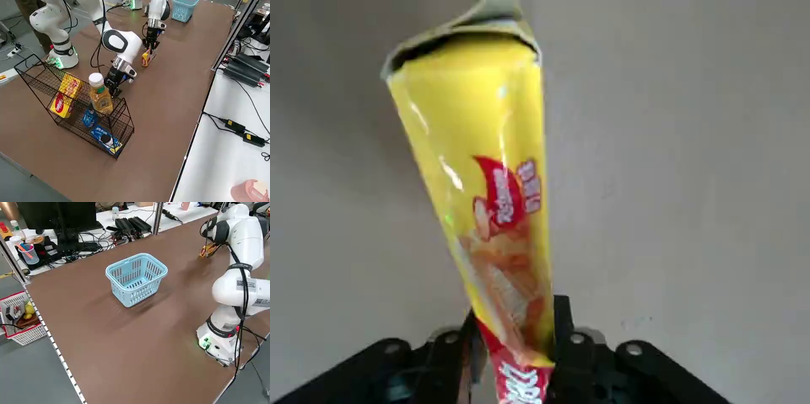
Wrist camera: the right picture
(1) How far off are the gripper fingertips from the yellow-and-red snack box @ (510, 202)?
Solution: about 91mm
